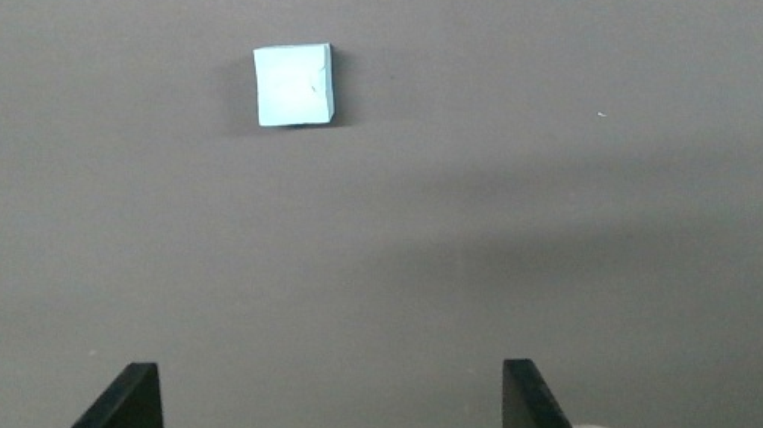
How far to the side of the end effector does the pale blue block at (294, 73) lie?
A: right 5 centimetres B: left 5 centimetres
B
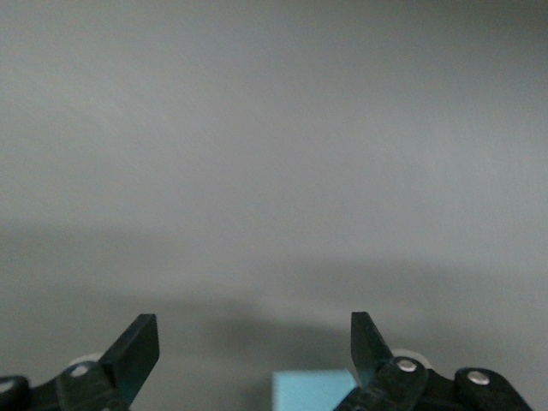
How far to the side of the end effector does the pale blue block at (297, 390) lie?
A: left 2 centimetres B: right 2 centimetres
B
